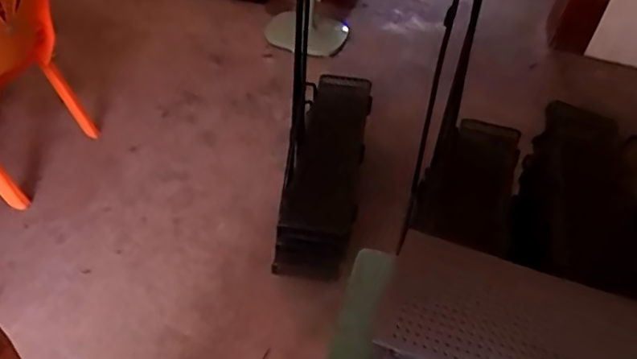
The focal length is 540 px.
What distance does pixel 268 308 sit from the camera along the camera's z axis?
1.162 meters

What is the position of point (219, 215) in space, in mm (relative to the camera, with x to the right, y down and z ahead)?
(-244, 89, 1344)

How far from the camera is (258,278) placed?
3.965ft

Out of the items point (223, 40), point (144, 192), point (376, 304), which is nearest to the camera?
point (376, 304)

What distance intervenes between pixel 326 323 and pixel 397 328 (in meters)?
0.687

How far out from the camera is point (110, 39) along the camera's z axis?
5.719 ft

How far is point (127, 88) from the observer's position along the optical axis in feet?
5.323

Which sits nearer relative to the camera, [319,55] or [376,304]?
[376,304]

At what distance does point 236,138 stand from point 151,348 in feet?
2.195

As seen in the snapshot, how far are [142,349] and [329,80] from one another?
0.804 m

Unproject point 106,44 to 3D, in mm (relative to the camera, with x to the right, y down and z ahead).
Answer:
(-672, -427, 1719)

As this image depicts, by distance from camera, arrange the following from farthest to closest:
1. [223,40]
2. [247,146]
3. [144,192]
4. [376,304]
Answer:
[223,40] > [247,146] > [144,192] > [376,304]

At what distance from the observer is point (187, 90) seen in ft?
5.531

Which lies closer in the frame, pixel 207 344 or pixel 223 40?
pixel 207 344

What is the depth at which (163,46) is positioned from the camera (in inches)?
69.98

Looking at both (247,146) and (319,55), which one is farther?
(319,55)

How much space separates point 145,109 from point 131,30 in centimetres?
38.4

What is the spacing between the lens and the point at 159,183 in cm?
137.7

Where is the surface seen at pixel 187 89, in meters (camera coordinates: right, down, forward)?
(-0.406, -0.279, 1.685)

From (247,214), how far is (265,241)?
9.7 cm

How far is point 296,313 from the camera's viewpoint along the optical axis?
3.796 ft

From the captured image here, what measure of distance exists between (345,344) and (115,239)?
0.922m

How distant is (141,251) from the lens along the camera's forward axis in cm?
123.9
